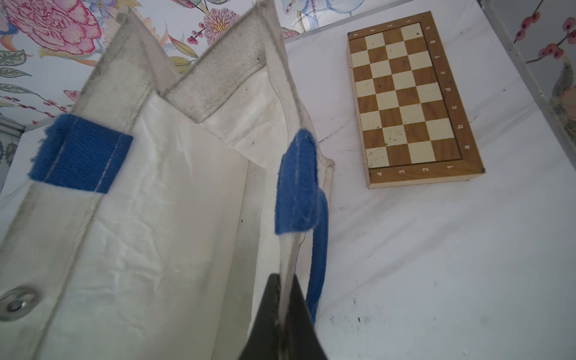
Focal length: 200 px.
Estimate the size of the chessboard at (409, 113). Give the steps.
Real size ≈ 24.3 cm
Endpoints: (386, 22), (427, 182)
Size in the image = √((427 - 386)² + (182 - 22)²) = 165 px
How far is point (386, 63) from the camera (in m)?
0.300
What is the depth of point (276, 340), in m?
0.065
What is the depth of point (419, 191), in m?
0.268
